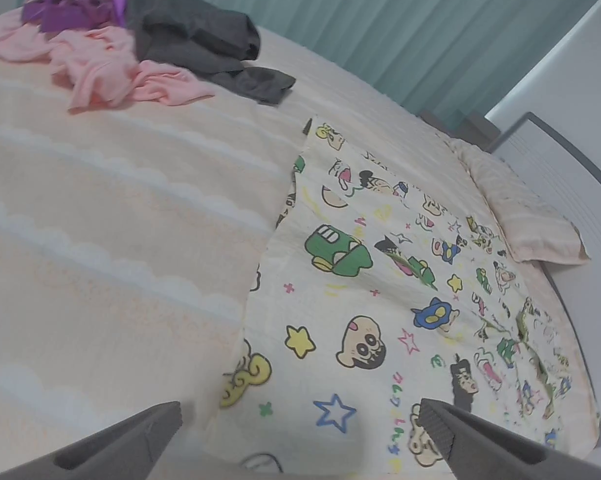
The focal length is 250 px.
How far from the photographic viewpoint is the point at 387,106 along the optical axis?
90.4cm

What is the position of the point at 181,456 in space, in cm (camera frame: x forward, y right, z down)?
(8.1, -5.4, 9.5)

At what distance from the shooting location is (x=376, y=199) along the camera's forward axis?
308mm

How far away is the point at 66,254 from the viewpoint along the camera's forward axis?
0.113 metres

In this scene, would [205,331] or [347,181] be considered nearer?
[205,331]

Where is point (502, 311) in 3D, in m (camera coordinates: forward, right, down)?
(0.316, 0.314, 0.099)

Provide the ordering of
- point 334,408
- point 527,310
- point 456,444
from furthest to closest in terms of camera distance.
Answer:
1. point 527,310
2. point 334,408
3. point 456,444

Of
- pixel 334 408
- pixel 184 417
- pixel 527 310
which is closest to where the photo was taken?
pixel 184 417

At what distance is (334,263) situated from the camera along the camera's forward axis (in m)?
0.196

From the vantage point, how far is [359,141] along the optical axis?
0.429 metres

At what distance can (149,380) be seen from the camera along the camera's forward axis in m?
0.097

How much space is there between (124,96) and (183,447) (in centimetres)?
30.5

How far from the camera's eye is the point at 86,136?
17.2 centimetres

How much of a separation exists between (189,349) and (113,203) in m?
0.112

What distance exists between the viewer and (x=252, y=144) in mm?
264

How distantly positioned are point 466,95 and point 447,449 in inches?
77.46

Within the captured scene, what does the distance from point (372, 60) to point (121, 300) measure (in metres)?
1.651

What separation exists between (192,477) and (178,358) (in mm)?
58

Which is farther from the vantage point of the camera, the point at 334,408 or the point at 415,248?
the point at 415,248

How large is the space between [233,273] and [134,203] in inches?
3.37

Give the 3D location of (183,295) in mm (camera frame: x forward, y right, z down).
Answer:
(134, -67, 30)

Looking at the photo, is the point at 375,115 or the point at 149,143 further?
the point at 375,115

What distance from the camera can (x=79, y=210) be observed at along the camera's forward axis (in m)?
0.133
